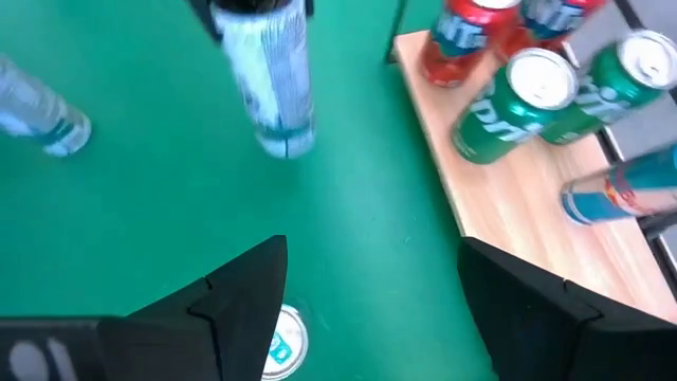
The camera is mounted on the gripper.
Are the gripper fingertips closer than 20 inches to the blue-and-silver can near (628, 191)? yep
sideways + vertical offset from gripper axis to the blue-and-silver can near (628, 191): 9.3 inches to the right, 1.8 inches down
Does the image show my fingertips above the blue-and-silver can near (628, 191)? nope
